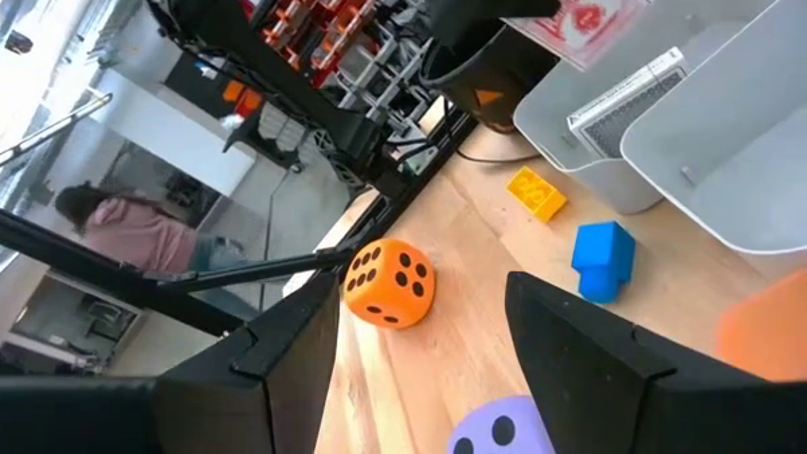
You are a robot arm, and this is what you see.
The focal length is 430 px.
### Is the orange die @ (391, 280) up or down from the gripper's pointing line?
down

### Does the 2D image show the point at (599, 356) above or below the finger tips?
below

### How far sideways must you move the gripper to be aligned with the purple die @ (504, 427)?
6.4 centimeters to the right

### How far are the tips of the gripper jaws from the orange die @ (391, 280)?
~36.5 centimeters

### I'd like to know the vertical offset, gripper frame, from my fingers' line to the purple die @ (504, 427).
15.5 centimeters down

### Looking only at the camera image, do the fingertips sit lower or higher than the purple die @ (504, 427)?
higher

